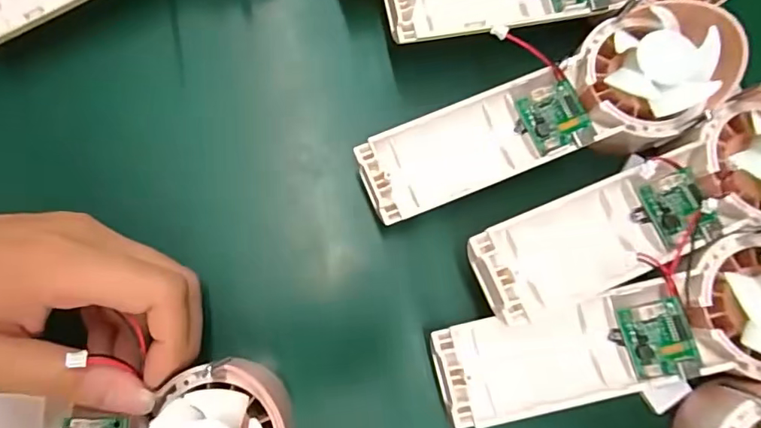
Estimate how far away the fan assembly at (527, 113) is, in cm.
23.6
